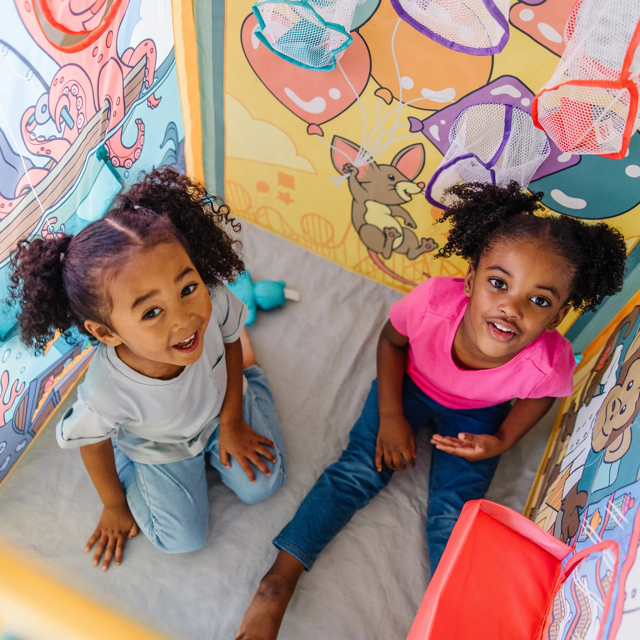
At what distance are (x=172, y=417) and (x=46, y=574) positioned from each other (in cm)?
50

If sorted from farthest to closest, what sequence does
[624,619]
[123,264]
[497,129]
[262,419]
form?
[262,419]
[497,129]
[123,264]
[624,619]

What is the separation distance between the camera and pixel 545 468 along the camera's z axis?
1021 millimetres

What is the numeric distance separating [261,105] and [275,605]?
0.91 metres

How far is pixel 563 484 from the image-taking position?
865 mm

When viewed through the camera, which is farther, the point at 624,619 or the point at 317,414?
the point at 317,414

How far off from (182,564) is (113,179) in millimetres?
646

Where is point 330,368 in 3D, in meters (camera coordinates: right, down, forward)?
(0.02, 0.11, 1.15)

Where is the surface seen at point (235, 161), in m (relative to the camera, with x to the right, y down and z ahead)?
(-0.19, -0.36, 1.22)

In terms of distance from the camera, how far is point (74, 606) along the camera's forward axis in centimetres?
31

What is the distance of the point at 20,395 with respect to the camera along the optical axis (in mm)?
882

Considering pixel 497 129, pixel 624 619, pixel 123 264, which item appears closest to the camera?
pixel 624 619

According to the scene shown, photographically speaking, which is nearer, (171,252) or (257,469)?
(171,252)

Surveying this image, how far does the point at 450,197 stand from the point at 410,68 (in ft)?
0.79

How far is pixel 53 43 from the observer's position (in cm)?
71

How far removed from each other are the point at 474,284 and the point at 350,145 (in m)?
0.41

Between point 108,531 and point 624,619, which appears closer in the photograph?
point 624,619

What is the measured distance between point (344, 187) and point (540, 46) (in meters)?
0.48

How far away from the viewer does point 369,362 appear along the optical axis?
117 centimetres

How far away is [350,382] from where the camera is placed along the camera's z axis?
1143mm

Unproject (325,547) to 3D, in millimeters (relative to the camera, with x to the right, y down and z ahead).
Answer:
(10, 399, 933)

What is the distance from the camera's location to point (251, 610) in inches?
32.4

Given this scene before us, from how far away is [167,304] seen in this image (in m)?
0.67
